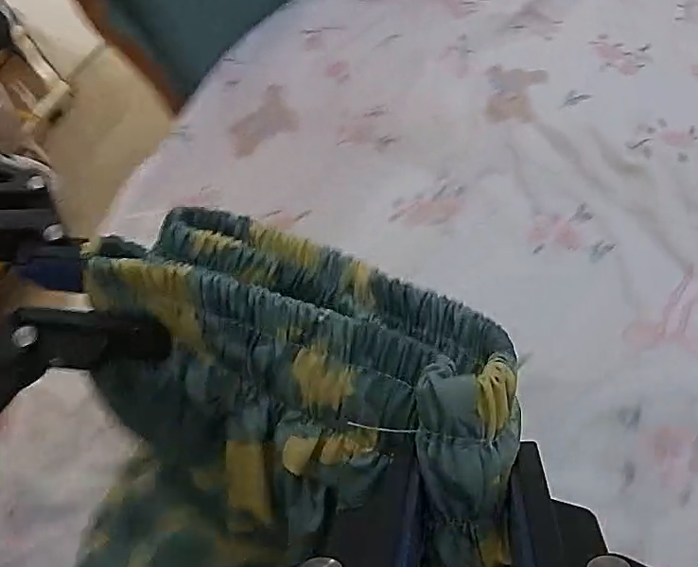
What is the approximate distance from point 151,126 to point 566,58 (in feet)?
4.646

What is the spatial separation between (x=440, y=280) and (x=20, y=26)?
7.187 feet

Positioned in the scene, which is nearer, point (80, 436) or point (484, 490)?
point (484, 490)

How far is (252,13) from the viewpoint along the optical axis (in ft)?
1.727

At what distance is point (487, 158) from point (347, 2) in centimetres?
26.7

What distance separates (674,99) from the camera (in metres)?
0.331

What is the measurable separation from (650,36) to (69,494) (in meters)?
0.538

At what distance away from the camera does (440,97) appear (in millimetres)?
411

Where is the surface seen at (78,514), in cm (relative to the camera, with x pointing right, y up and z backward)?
(-18.7, -14.6, -33.5)

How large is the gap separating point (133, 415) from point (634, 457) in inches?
8.12

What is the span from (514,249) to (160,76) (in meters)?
0.366

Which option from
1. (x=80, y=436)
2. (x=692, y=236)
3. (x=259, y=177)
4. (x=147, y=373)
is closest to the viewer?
(x=147, y=373)

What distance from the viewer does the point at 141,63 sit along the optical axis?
484 millimetres

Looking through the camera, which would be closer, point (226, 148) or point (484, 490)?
point (484, 490)

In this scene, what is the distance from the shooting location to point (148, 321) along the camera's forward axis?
16.4cm

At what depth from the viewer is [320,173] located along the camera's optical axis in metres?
0.412

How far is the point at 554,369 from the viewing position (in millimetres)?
264

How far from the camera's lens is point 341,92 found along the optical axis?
45.7 centimetres

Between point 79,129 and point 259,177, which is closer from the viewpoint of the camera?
point 259,177

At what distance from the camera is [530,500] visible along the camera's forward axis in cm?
8.6

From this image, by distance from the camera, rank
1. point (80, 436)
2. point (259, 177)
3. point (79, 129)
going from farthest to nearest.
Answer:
point (79, 129)
point (259, 177)
point (80, 436)

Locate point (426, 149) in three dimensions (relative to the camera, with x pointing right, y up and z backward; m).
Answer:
(0.050, 0.091, -0.385)

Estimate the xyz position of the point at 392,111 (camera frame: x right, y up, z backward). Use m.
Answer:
(0.029, 0.129, -0.423)
